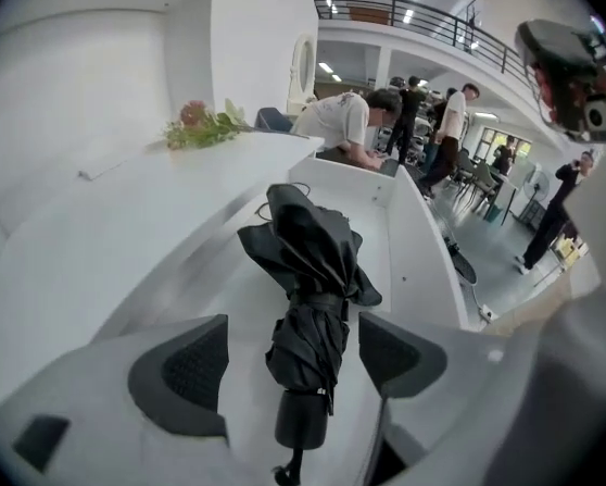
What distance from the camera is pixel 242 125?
31.7cm

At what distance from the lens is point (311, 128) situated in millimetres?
880

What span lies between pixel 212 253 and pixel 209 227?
0.17 metres

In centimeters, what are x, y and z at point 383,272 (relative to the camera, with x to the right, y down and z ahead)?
(14.8, 5.4, 28.3)

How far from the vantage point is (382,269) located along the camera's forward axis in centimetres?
28.8

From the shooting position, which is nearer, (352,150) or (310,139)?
(310,139)

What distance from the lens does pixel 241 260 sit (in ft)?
0.89

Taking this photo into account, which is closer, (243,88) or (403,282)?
(403,282)

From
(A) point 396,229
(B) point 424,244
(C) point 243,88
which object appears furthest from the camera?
(C) point 243,88

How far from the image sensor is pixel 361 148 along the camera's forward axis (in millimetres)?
874

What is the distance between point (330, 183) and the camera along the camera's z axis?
437 mm

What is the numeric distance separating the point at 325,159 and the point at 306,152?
72.1 cm

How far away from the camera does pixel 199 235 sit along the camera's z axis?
120mm

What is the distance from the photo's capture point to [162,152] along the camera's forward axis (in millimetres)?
257

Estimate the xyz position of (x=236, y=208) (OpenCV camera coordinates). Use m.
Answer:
(-0.069, -0.036, 0.160)

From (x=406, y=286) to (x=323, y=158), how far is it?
0.92m

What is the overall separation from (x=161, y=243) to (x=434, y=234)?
10.63 inches

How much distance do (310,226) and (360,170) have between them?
35.9 cm

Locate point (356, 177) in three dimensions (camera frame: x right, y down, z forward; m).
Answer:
(0.143, -0.171, 0.405)

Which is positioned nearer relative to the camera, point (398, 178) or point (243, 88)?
point (398, 178)

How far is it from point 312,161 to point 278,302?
37.0cm

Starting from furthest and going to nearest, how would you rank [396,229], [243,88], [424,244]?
[243,88] → [396,229] → [424,244]

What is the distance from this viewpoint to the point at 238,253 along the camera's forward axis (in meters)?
0.28
